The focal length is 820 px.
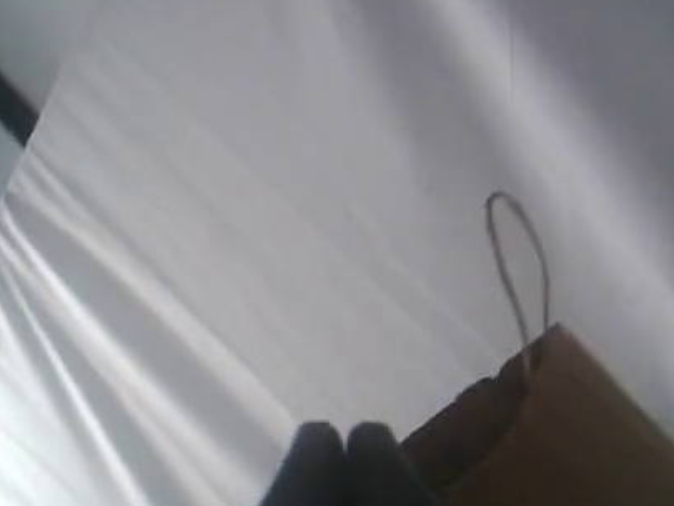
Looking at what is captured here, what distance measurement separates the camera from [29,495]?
143.9 cm

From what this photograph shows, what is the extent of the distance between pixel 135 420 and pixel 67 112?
0.47m

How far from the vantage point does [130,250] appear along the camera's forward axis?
1.13 meters

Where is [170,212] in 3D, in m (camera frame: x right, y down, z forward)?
(-0.218, -0.053, 1.073)

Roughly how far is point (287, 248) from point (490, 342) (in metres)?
0.27

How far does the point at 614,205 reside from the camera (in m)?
0.81

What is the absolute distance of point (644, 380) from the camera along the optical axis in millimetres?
863

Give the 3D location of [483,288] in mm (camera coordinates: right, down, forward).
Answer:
(163, 40, 915)

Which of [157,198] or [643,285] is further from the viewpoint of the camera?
[157,198]

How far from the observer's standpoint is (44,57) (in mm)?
1095

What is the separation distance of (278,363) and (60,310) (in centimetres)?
37.1

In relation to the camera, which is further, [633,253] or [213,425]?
[213,425]

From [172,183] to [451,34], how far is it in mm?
419

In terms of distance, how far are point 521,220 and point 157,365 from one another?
59.2 centimetres

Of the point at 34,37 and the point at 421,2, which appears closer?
the point at 421,2

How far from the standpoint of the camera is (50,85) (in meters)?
1.11

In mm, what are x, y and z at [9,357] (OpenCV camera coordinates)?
(-530, 168, 1323)

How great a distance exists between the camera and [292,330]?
3.489ft

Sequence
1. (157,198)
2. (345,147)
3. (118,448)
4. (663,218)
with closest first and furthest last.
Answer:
(663,218)
(345,147)
(157,198)
(118,448)

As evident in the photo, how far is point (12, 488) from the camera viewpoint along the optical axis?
145.3 cm

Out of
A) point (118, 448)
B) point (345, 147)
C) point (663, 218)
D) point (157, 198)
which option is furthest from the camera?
point (118, 448)

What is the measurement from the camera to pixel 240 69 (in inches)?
37.19

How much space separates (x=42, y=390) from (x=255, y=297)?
466 mm
